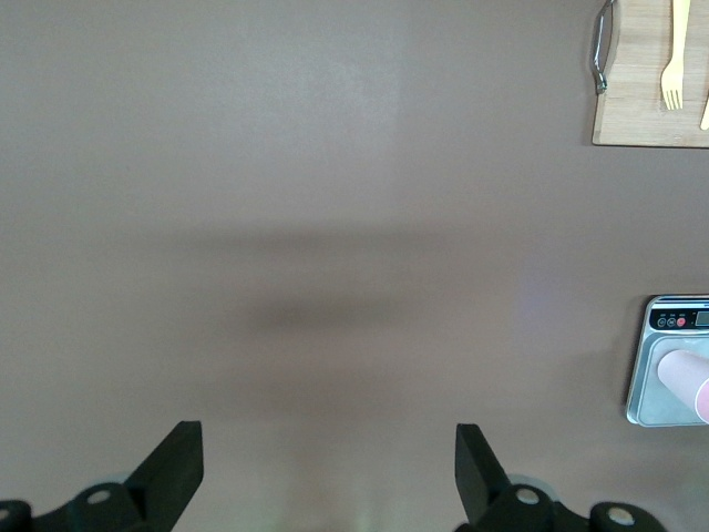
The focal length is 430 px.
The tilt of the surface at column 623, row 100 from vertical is 85 deg.
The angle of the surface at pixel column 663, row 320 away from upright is 89 deg.
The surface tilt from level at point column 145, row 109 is 0 deg.
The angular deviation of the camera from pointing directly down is 15 deg.
